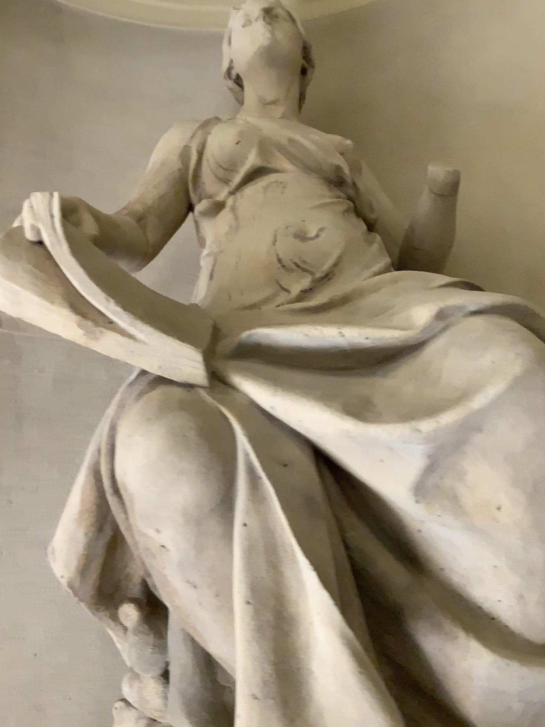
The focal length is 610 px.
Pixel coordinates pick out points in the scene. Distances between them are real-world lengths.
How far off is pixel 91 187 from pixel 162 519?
6.65ft

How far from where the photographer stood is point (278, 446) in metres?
1.09

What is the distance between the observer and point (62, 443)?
7.15 feet

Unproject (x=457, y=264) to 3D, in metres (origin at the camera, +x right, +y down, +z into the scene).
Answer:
(0.78, -0.42, 2.61)

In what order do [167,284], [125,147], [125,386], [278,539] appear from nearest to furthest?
[278,539]
[125,386]
[167,284]
[125,147]

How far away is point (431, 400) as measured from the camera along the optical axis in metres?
1.05

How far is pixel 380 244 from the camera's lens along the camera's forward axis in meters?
1.93

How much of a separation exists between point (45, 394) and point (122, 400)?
116cm

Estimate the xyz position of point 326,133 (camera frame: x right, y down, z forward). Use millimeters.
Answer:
(198, -854, 2289)

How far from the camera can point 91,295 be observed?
1.14 metres

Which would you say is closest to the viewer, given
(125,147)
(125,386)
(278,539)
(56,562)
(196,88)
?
(278,539)

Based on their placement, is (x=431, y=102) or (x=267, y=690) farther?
(x=431, y=102)

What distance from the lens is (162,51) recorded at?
316 centimetres

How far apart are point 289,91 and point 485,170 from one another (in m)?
0.91

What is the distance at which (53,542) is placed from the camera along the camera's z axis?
1.37 m

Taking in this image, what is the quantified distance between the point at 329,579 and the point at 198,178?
5.09 ft

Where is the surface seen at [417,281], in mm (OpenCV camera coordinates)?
(356, -199, 1513)

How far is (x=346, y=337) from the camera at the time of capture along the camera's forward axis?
1.20m

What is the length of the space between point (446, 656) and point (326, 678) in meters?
0.25

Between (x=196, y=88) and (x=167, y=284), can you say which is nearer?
(x=167, y=284)

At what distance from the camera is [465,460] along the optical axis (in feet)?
3.37

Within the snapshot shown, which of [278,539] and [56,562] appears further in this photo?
[56,562]

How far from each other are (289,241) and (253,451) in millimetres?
889
